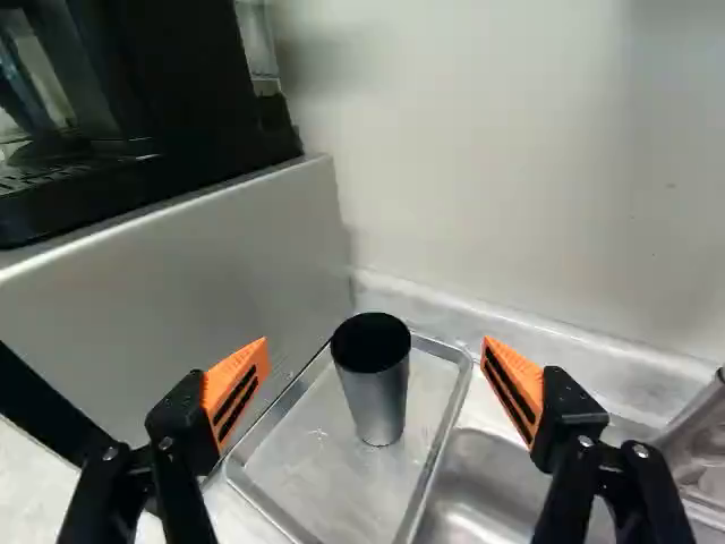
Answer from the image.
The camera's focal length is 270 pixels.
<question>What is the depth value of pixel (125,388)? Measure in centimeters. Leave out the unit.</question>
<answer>21.7</answer>
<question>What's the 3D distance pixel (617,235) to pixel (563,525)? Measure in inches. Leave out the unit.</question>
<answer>14.1</answer>
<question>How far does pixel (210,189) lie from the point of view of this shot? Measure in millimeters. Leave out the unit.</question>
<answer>254</answer>
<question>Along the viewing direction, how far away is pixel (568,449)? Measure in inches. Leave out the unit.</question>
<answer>4.0</answer>
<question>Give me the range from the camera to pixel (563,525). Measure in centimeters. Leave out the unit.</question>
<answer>7.8</answer>
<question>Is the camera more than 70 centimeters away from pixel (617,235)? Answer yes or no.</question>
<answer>No</answer>
